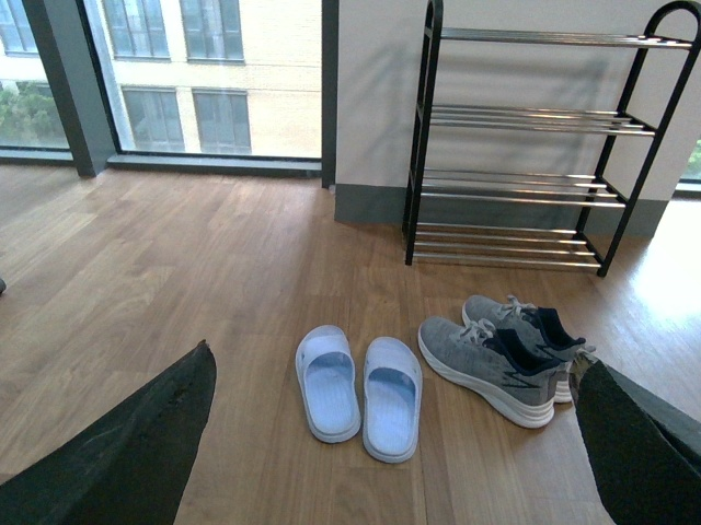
Comparing the spot at [219, 497] with the slides located at [325, 382], the object at greater depth is the slides located at [325, 382].
Of the spot at [630, 83] and the spot at [365, 412], the lower depth value goes to the spot at [365, 412].
The 3D distance between the slides located at [325, 382] and the spot at [437, 316] comes to 0.295 m.
How much farther the spot at [278, 338] is than the spot at [575, 395] from the camera: 0.752 m.
Of the spot at [200, 197] and the spot at [437, 316], the shallower in depth is the spot at [437, 316].
